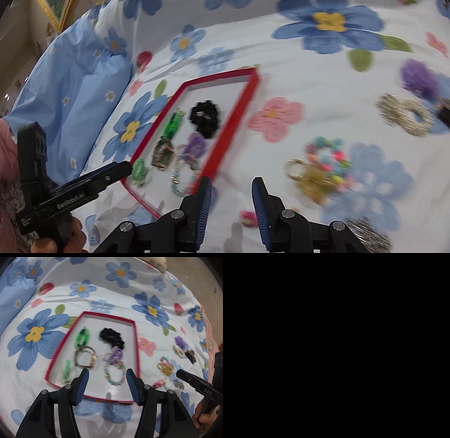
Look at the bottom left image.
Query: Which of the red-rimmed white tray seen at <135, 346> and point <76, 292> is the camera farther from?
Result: Point <76, 292>
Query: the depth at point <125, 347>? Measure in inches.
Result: Approximately 10.4 in
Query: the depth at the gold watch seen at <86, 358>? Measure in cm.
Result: Approximately 22.2 cm
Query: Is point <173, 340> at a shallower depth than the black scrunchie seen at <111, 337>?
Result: Nope
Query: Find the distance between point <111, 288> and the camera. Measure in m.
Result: Approximately 0.383 m
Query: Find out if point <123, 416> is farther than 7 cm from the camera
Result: Yep
